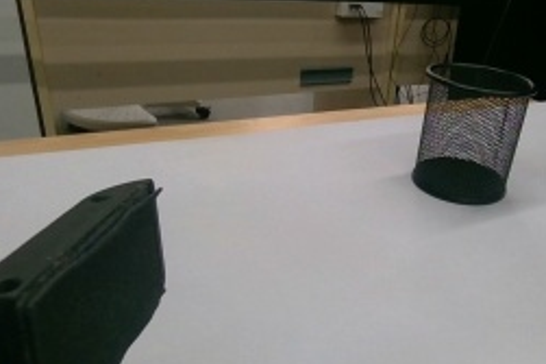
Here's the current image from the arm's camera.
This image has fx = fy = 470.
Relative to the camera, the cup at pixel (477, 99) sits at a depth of 352 mm.
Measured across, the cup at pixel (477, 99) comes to 74 mm.
